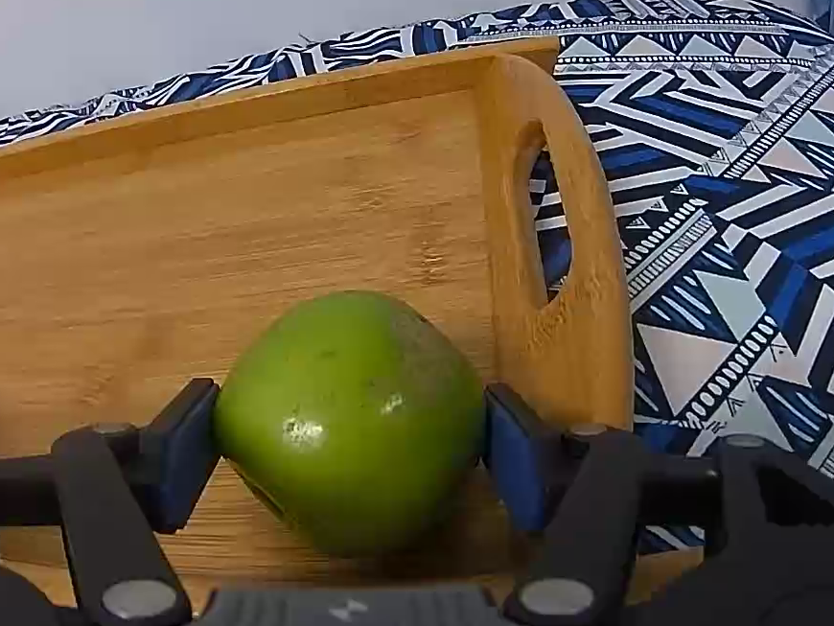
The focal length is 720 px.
Side to side, the width of the green apple at pixel (351,416) is about 4.5cm.
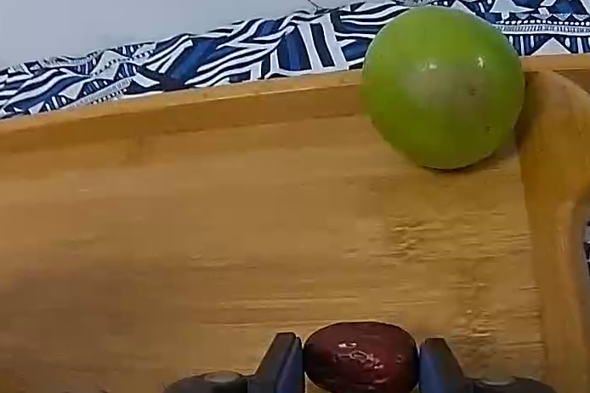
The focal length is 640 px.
Side to side, the width of the smaller green fruit at pixel (442,84) is about 5.8cm.
